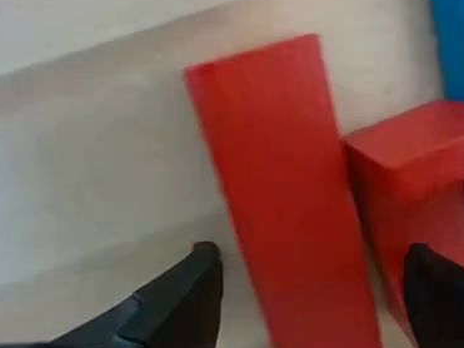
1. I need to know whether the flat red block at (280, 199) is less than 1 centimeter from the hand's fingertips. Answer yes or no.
no
